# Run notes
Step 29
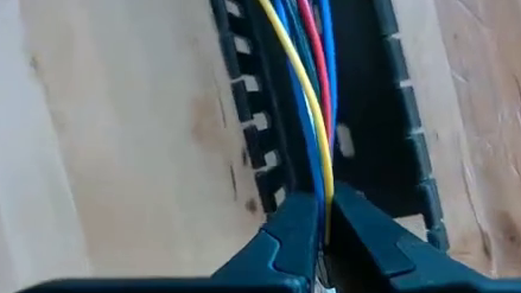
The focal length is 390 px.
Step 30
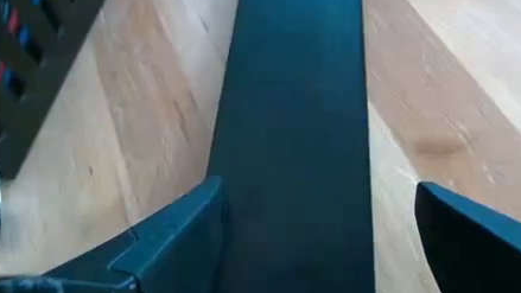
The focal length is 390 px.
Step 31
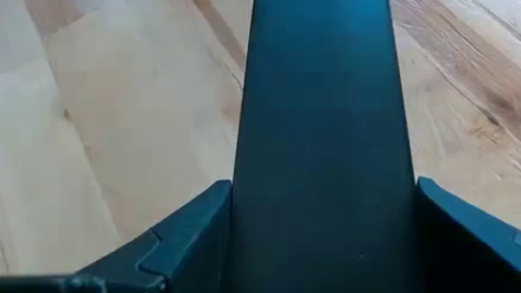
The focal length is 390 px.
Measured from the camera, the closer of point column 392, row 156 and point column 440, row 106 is point column 392, row 156.
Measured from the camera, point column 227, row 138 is 19.1 centimetres away.
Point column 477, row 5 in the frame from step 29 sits 13.8 centimetres from the camera.
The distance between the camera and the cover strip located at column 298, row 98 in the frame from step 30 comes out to 12.4 centimetres.
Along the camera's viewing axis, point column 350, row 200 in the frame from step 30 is 10.7 centimetres out.
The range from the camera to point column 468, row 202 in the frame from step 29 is 14.7 centimetres.
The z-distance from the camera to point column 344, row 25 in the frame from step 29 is 14.9 centimetres.
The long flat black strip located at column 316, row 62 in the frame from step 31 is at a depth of 11.3 centimetres.
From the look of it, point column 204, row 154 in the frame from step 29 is 17.2 centimetres from the camera.
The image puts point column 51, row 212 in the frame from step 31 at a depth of 18.7 centimetres.
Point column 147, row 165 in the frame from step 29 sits 17.9 centimetres from the camera.
